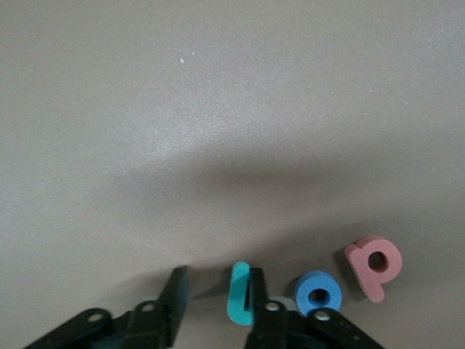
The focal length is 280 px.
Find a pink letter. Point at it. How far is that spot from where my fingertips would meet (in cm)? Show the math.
Where the fingertips would meet: at (217, 284), depth ~ 16.4 cm
Pink letter: at (370, 276), depth ~ 15.2 cm
Ahead = object depth - fingertip depth = 15.2 - 16.4 = -1.2 cm
Right of the fingertips ~ 8.4 cm
Down from the fingertips ~ -0.9 cm
Straight-line distance = sqrt(ahead**2 + right**2 + down**2) = sqrt((-1.2)**2 + 8.4**2 + (-0.9)**2) = 8.5 cm
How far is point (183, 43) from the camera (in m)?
0.15
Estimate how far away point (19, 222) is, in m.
0.16
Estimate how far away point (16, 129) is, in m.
0.15
